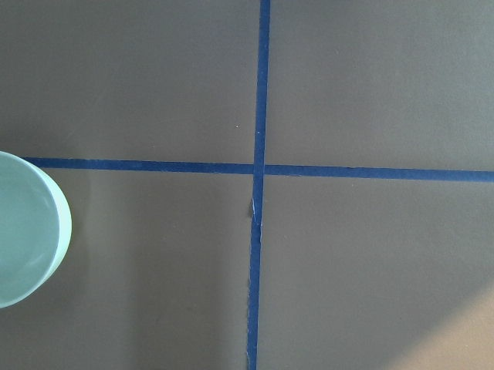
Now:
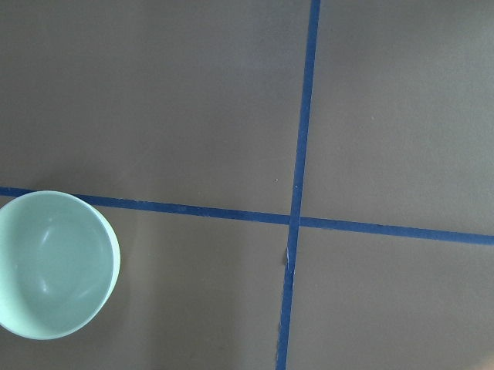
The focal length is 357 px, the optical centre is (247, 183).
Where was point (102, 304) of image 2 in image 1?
[51, 268]
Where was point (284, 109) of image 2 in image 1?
[240, 49]
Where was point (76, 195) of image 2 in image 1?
[20, 156]
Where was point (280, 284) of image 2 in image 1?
[247, 238]
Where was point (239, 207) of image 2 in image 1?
[199, 159]
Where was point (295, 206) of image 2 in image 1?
[258, 154]
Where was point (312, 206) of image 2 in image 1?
[277, 152]
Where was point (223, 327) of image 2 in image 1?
[190, 286]
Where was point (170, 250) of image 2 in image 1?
[128, 209]
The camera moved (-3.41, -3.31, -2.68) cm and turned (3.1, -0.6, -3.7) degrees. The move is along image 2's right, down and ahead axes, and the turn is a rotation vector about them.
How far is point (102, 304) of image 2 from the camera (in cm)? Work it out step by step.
Same point in image 1: (51, 268)
Lens distortion: small
Without the rotation = (51, 268) rotated by (-3.1, 0.6, 3.7) degrees = (48, 275)
Disparity in x = 48 − 102 = -54 px
Pixels from centre = 48 − 247 = -199 px
Depth = (focal length × move right − pixels from centre × move ahead) / disparity = (357 × (-3.41) − (-199) × (-2.68)) / (-54) = (-1217.37 − 533.32) / (-54) = -1750.69 / (-54) = 32.4 cm
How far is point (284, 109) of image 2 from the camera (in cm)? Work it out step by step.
Same point in image 1: (240, 49)
Lens distortion: small
Without the rotation = (240, 49) rotated by (-3.1, 0.6, 3.7) degrees = (252, 71)
Disparity in y = 71 − 109 = -38 px
Pixels from centre = 71 − 183 = -112 px
Depth = (focal length × move down − pixels from centre × move ahead) / disparity = (357 × (-3.31) − (-112) × (-2.68)) / (-38) = (-1181.67 − 300.16) / (-38) = -1481.83 / (-38) = 39.0 cm
